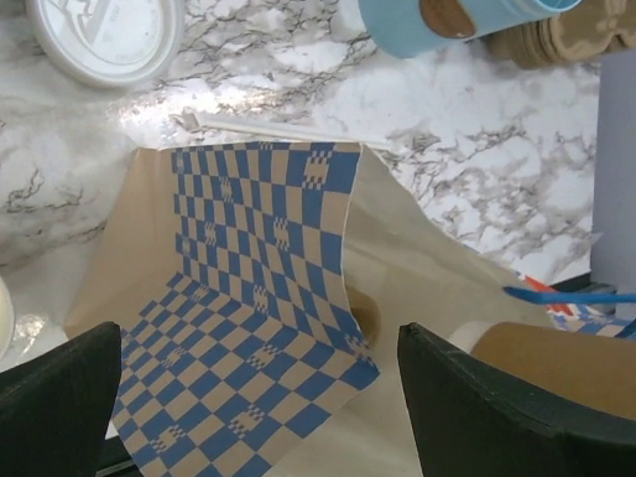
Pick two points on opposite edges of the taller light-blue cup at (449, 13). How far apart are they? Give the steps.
Real size ≈ 16.2 cm
Opposite edges: (361, 13), (557, 13)
Size in the image = 557 - 361 = 196 px
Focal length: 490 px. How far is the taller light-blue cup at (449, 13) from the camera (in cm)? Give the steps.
Distance from the camera = focal length · real size / size in the image = 490 · 16.2 / 196 = 40.5 cm
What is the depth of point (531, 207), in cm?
60.9
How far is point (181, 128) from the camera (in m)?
0.382
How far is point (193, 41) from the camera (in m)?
0.375
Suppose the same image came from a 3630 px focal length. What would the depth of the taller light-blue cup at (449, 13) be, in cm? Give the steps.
Distance from the camera = focal length · real size / size in the image = 3630 · 16.2 / 196 = 300.0 cm
